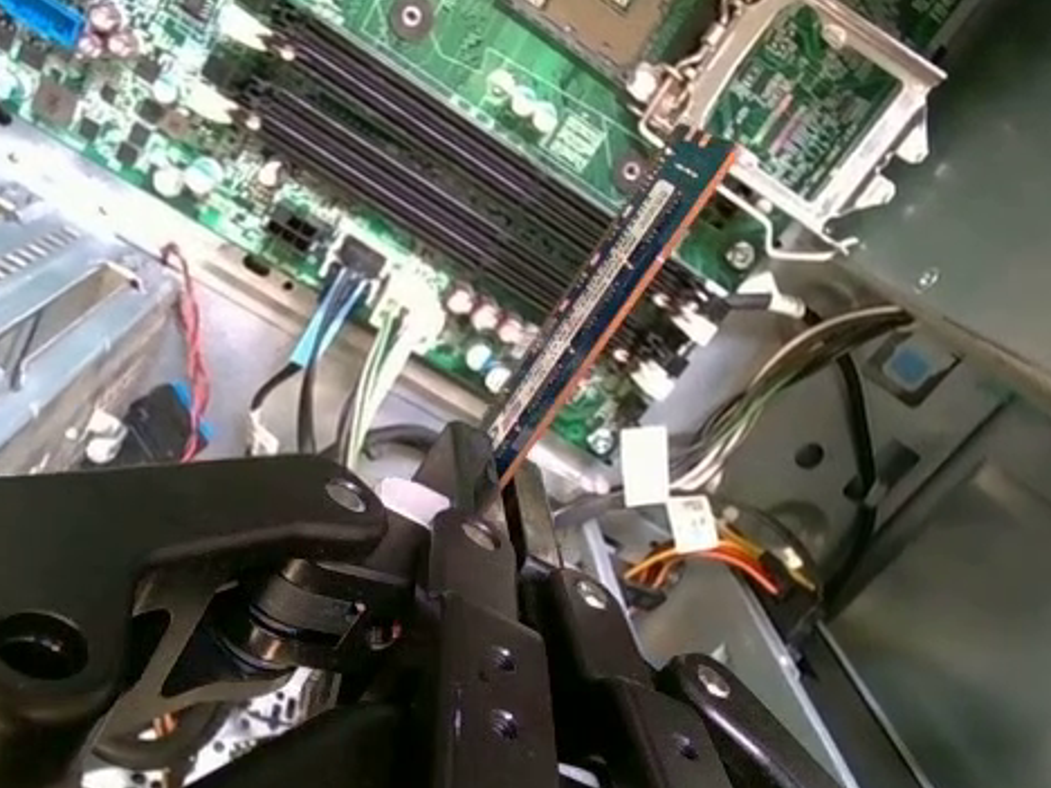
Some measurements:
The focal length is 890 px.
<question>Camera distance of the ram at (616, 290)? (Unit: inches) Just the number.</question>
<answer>5.3</answer>
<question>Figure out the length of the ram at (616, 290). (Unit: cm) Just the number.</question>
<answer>5.7</answer>
